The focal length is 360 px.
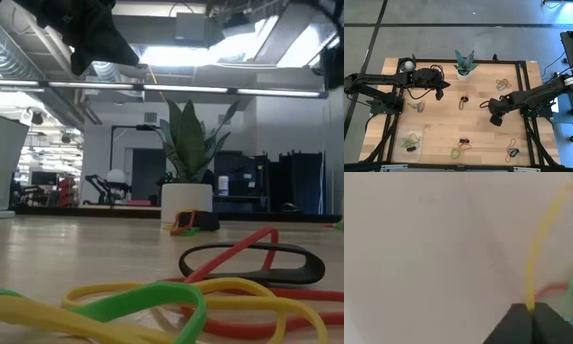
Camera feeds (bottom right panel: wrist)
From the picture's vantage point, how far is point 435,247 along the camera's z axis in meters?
0.19

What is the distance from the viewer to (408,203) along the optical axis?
7.49 inches

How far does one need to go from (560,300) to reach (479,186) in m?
0.07

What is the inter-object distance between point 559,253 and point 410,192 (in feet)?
0.27

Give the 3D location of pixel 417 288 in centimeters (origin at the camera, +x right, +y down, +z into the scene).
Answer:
(-2.1, 1.7, 19.6)

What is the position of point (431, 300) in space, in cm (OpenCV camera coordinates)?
(-1.4, 2.3, 19.6)

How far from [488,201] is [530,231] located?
2.7 centimetres

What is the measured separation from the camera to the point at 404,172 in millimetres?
188

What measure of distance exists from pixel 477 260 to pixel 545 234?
0.04 metres

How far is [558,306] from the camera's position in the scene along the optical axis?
18.0 cm

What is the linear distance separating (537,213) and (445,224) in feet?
0.16

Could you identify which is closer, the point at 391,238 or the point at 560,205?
the point at 560,205

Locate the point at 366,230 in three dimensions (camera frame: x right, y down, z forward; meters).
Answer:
(-0.049, -0.015, 0.198)

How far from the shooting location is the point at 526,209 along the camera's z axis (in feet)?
0.58

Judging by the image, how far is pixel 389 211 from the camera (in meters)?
0.19

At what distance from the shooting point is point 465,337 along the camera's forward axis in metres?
0.19

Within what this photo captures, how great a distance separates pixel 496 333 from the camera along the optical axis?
80mm

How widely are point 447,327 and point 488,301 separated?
27 millimetres

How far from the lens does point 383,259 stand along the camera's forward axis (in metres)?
0.20
